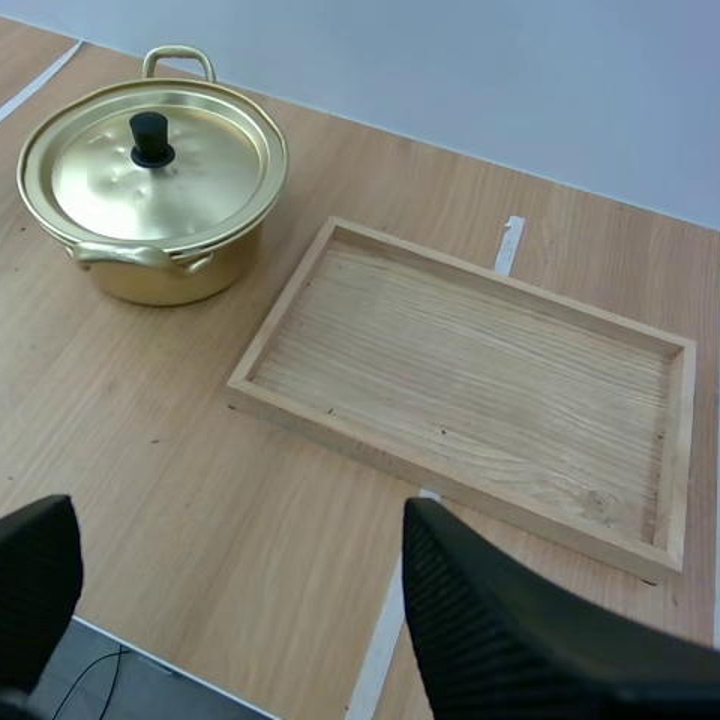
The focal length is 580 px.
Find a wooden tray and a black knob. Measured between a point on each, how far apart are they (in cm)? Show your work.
Wooden tray: pixel (534, 405), depth ≈ 36.0 cm
Black knob: pixel (150, 153), depth ≈ 35.7 cm
Gap across the image ≈ 28.4 cm
Depth gap = 36.0 − 35.7 = 0.3 cm
Distance = √(gap across the image² + depth gap²) = √(28.4² + 0.3²) = 28.4 cm
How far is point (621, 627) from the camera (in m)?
0.065
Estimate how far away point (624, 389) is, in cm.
36.9
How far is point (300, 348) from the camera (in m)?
0.375
